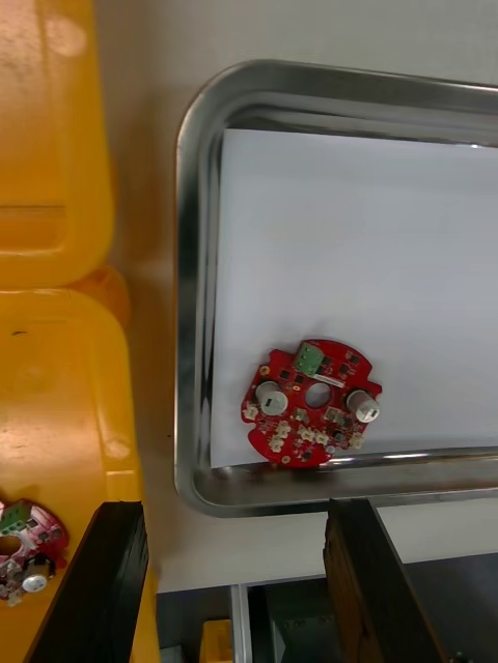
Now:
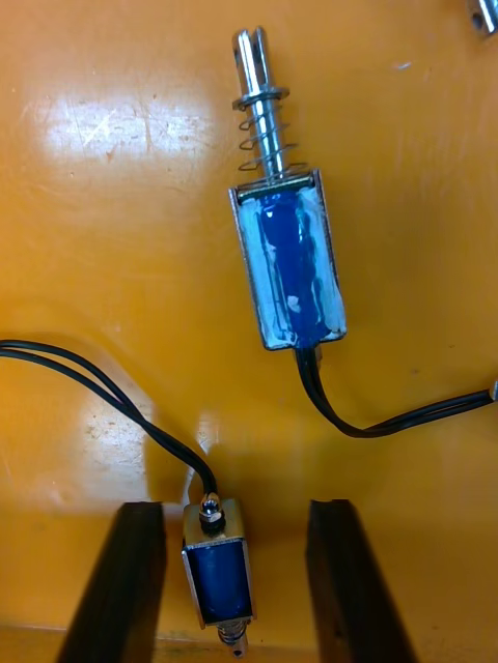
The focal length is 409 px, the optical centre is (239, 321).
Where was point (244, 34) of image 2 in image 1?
out of view
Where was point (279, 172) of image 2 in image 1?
out of view
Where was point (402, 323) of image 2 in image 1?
out of view
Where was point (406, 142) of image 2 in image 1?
out of view
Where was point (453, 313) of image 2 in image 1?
out of view
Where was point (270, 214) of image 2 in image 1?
out of view
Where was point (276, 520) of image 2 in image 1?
out of view
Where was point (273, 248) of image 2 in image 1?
out of view
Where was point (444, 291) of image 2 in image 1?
out of view
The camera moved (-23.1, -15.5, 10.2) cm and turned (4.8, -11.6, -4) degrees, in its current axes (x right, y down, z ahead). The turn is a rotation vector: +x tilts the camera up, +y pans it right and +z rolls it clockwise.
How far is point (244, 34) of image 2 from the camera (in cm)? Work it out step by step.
Match in image 1: out of view, so can't triangulate
Depth ≈ 6.3 cm
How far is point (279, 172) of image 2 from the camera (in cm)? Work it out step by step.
Match in image 1: out of view, so can't triangulate
Depth ≈ 6.8 cm
